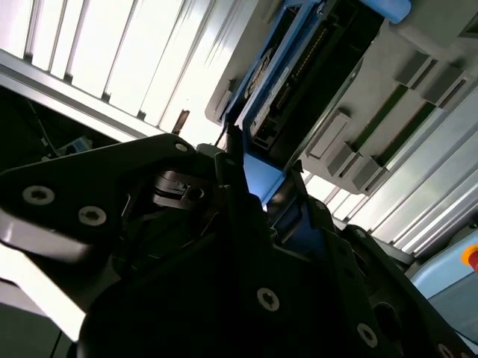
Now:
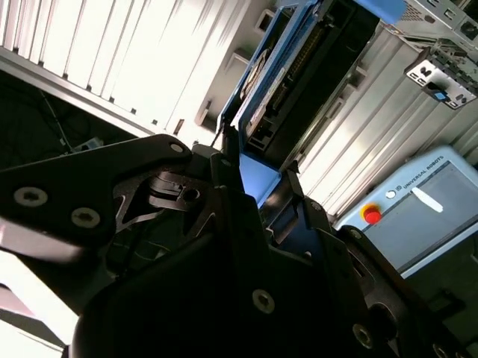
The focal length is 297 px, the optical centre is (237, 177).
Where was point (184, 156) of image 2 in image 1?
on the gripper
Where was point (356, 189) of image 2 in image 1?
[452, 218]
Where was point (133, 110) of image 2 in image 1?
[106, 97]
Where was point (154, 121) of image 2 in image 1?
[142, 116]
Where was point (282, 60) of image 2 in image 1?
moved
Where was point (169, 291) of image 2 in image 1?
on the gripper
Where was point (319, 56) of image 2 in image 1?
moved
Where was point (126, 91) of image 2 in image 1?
[93, 64]
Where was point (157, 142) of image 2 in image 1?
on the gripper
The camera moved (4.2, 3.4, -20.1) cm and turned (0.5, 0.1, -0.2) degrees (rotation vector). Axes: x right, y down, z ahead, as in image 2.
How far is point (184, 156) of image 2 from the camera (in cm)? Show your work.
In image 1: it moves with the camera, so can't triangulate
Depth by eye ≈ 10.6 cm
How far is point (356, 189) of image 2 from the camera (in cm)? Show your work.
In image 1: (452, 218)
Lens distortion: small
With the camera's turn undone = (452, 218) rotated by (-0.5, -0.1, 0.2) degrees = (451, 221)
Shift in x = 451 − 356 = 95 px
Pixels from centre = 451 − 237 = 214 px
Depth = (focal length × move right − pixels from centre × move ahead) ÷ shift = (297 × 4.2 − 214 × (-20.1)) ÷ 95 = (1247.4 − (-4301.4)) ÷ 95 = 5548.8 ÷ 95 = 58.4 cm
